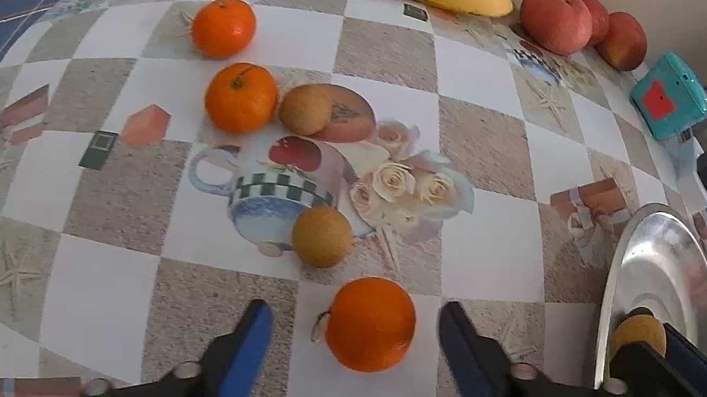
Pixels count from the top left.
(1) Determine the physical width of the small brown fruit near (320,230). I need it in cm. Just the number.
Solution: 2.4
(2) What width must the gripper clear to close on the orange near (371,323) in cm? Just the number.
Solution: 3.1
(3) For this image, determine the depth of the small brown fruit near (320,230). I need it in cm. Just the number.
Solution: 13.0
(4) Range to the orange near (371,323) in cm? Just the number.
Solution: 10.9
